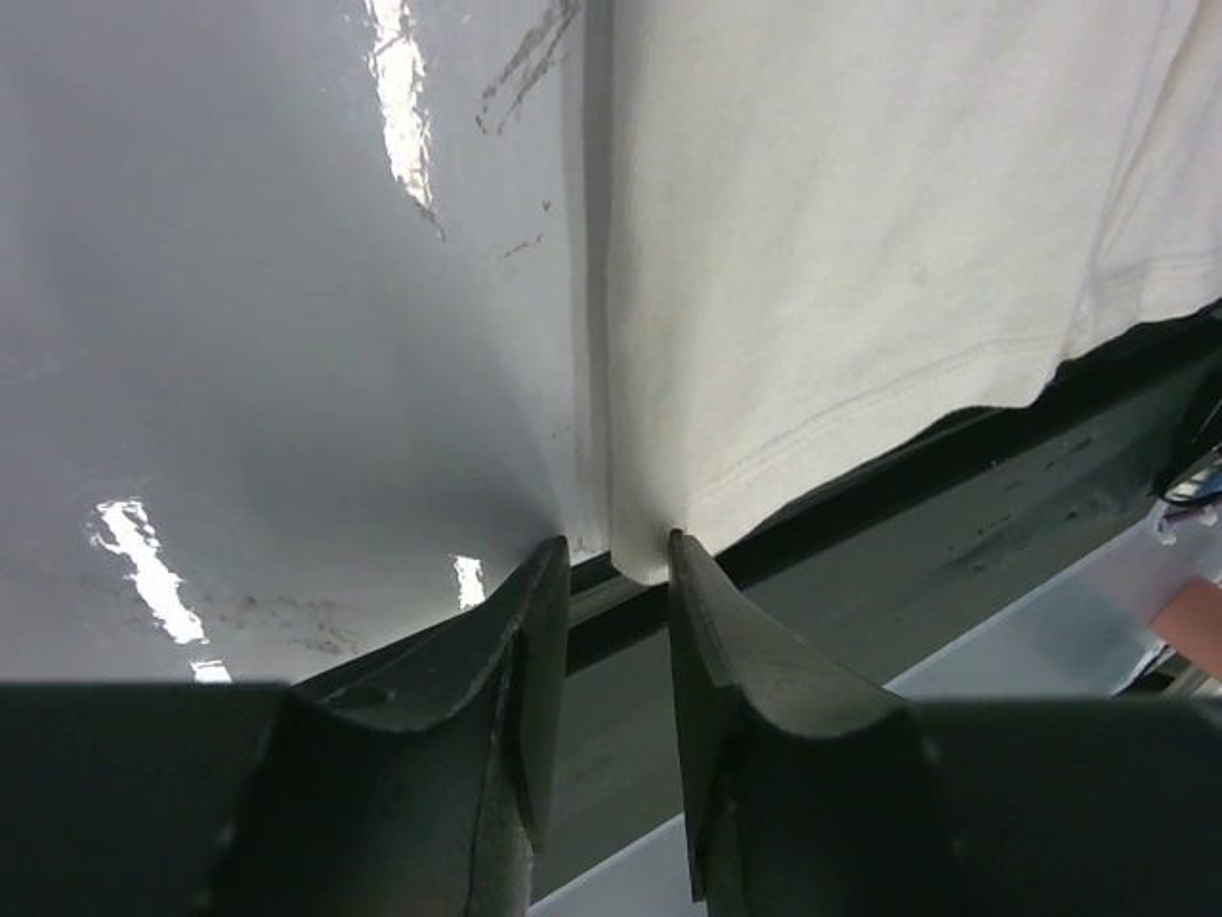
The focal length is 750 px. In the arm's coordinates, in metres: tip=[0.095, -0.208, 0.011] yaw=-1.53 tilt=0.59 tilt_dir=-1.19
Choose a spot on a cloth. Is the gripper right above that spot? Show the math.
Cloth: at (888, 209)
Where the gripper would land: (609, 551)
Gap right in the picture: about 0.059 m
Gap up in the picture: about 0.058 m
Picture right, in the arm's axes = (cos(yaw), sin(yaw)) = (cos(-1.53), sin(-1.53)) = (0.041, -0.999)
Picture up, in the arm's axes = (-sin(yaw), cos(yaw)) = (0.999, 0.041)
Move = gap right * picture right + gap up * picture up = 0.059 * (0.041, -0.999) + 0.058 * (0.999, 0.041) = (0.060, -0.057) m
Target = tip + move = (0.095, -0.208) + (0.060, -0.057) = (0.155, -0.265) m
Length of the move = sqrt(0.060^2 + (-0.057)^2) = 0.083 m
Lined up (within 0.02 m)? 0.083 >= 0.02, so no
